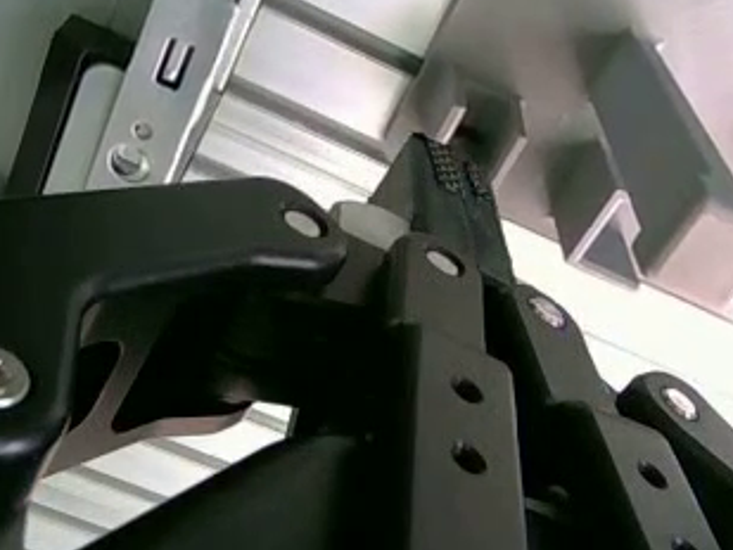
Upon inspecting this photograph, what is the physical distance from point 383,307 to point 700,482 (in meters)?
0.042

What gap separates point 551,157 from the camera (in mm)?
385

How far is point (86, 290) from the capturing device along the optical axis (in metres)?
0.088

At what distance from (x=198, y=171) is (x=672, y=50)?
0.655 ft

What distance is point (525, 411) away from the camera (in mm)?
110

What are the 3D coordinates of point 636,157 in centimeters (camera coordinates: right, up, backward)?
(8.7, 3.8, -30.0)

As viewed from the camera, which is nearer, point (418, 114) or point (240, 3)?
point (240, 3)

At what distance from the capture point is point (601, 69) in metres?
0.364

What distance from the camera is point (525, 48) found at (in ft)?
1.185

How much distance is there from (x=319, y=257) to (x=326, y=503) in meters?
0.036

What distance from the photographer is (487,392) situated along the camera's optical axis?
0.095 metres

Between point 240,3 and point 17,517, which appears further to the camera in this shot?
point 240,3

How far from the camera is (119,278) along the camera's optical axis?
0.091m

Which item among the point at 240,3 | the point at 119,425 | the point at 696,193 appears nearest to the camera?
the point at 119,425

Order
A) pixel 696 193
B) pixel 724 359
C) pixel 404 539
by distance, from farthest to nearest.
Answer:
1. pixel 724 359
2. pixel 696 193
3. pixel 404 539

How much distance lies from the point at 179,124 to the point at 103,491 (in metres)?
0.352

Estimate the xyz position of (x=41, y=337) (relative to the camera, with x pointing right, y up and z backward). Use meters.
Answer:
(-0.028, -0.005, -0.080)

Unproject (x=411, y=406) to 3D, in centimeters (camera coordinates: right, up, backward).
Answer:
(0.4, -1.2, -8.7)

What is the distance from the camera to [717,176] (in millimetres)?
251

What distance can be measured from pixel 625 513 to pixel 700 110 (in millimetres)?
316

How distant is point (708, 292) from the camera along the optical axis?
252 mm

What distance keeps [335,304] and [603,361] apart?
35.5 centimetres

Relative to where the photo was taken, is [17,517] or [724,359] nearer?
[17,517]
